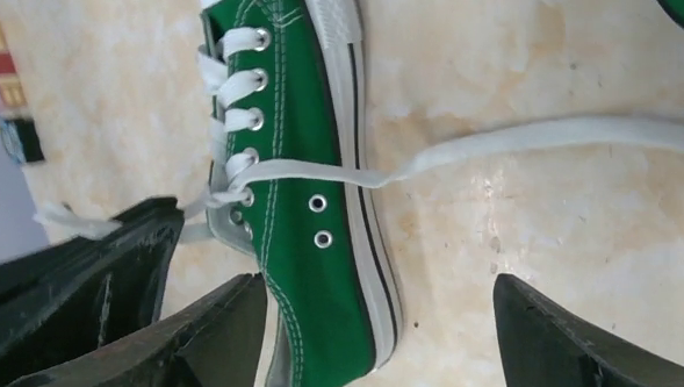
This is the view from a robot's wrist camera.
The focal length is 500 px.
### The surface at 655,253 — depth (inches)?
6.9 inches.

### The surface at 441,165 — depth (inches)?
9.1 inches.

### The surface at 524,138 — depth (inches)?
7.9 inches.

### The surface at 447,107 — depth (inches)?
8.7 inches.

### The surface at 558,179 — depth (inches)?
7.7 inches.

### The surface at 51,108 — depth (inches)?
21.3 inches.

